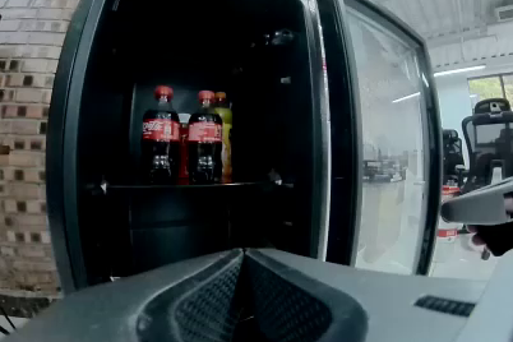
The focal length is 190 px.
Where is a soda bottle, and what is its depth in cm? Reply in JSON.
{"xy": [204, 142], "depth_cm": 36.3}
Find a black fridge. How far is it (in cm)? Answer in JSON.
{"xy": [318, 72], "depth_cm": 30.1}
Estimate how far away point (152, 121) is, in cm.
30.2
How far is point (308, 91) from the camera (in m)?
0.309
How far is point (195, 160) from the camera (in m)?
0.365
